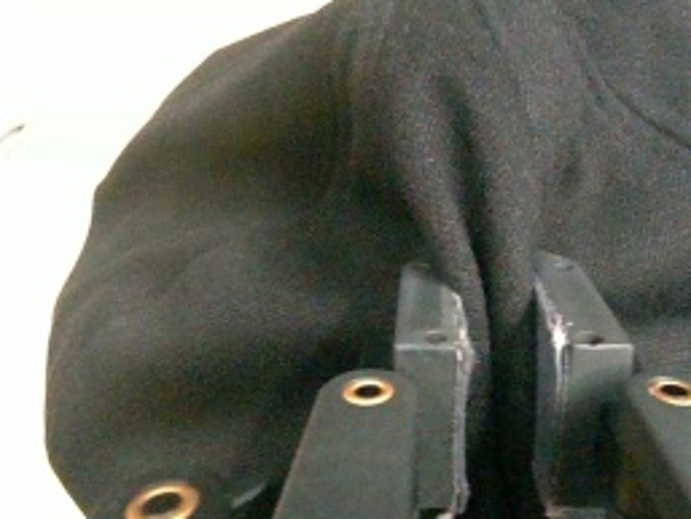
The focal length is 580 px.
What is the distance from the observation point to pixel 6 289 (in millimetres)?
409

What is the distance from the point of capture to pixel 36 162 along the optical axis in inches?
17.82

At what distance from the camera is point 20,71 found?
0.49 metres

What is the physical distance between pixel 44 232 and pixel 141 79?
0.14m

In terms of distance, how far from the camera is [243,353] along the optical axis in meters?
0.11

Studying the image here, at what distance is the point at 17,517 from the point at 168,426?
30.2cm

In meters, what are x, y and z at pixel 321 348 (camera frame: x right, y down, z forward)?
(-0.004, 0.016, 0.106)

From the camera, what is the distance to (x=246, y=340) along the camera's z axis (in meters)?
0.11

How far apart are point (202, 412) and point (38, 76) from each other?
0.46 m

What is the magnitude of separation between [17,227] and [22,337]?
8.1 centimetres

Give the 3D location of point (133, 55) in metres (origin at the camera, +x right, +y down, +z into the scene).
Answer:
(-0.166, -0.162, 0.497)

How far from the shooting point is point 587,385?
74 mm

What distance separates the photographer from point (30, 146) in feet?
1.51

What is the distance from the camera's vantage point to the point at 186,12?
0.52 m

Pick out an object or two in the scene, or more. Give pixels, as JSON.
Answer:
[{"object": "hat", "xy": [267, 203]}]
